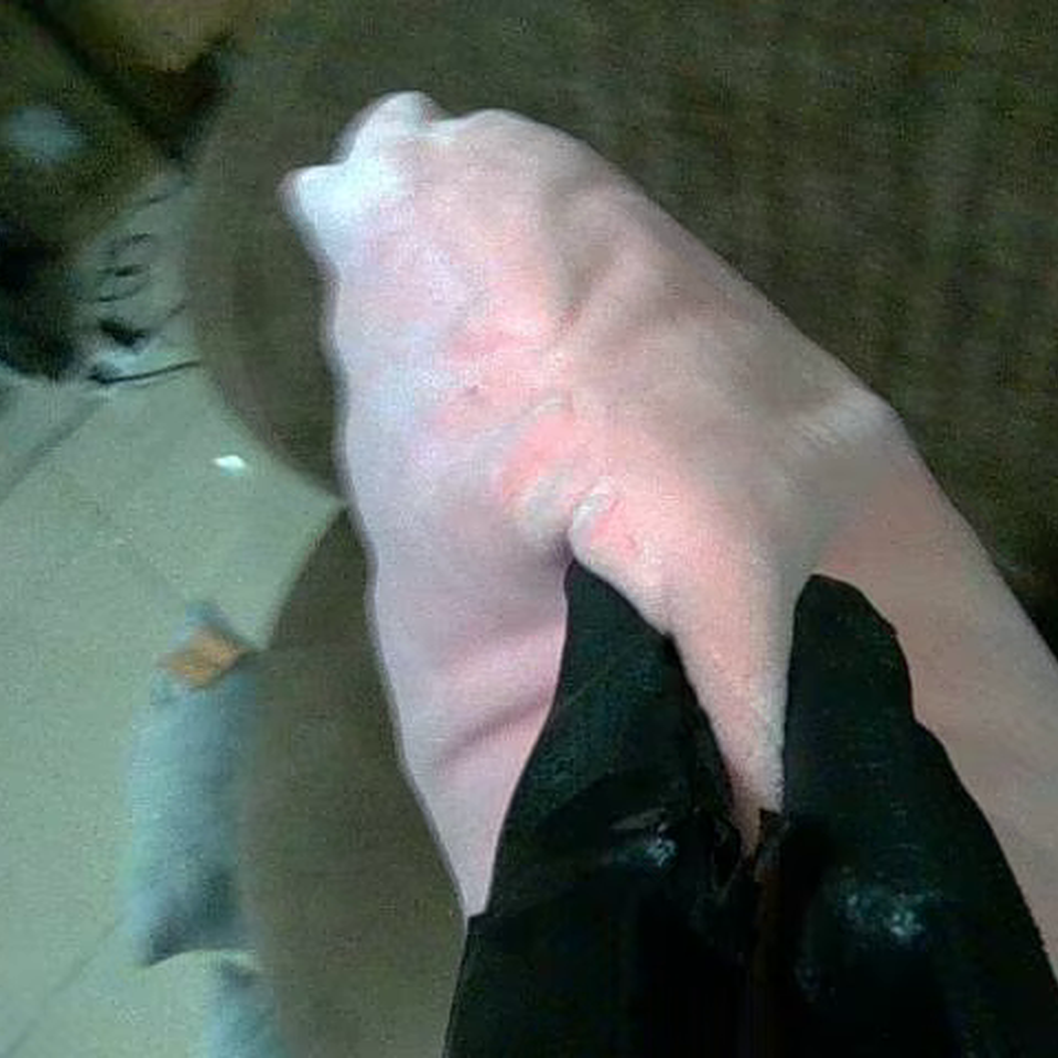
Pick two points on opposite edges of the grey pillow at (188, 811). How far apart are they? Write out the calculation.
Actual size ≈ 26.7 cm
Opposite edges: (182, 950), (199, 605)
Size in the image = √((199 - 182)² + (950 - 605)²) = 345 px
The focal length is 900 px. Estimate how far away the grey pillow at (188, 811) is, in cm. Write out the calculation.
Distance from the camera = focal length · actual size / size in the image = 900 · 26.7 / 345 = 69.7 cm
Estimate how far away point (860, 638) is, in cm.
6.9
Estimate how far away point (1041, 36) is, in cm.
31.2
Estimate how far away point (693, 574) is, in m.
0.07
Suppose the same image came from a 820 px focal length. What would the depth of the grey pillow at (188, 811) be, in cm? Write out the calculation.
Distance from the camera = focal length · actual size / size in the image = 820 · 26.7 / 345 = 63.5 cm
